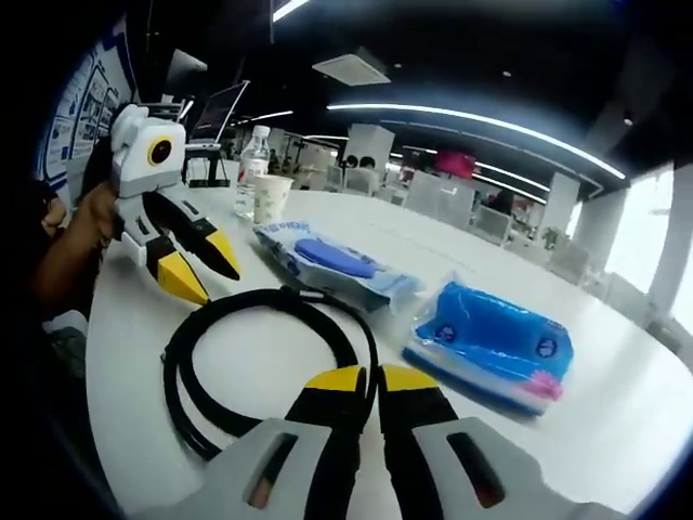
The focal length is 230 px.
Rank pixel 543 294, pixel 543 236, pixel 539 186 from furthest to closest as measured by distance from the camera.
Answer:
pixel 539 186 > pixel 543 236 > pixel 543 294

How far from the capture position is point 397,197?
3.842 meters

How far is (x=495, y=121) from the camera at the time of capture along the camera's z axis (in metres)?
3.007

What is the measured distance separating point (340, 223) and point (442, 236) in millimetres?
351

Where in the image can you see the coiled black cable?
(265, 352)

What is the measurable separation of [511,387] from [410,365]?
0.266ft

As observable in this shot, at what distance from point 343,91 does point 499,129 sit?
3212 mm

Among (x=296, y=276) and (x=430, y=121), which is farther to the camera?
(x=430, y=121)

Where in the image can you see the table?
[606,433]

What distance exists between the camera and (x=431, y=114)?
3849mm

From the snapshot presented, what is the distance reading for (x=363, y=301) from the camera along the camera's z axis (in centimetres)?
19.9

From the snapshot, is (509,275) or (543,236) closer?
(509,275)

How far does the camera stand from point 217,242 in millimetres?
169

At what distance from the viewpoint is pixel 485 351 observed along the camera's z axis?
0.494 ft

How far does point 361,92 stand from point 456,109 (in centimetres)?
186.0

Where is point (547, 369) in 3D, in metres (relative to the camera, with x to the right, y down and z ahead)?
(0.135, 0.080, 0.121)

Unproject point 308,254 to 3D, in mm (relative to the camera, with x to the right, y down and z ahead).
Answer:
(-69, -12, 258)

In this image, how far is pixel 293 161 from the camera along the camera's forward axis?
4693mm

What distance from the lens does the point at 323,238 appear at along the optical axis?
1.111 ft

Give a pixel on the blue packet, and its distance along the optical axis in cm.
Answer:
[489,345], 15.2 cm
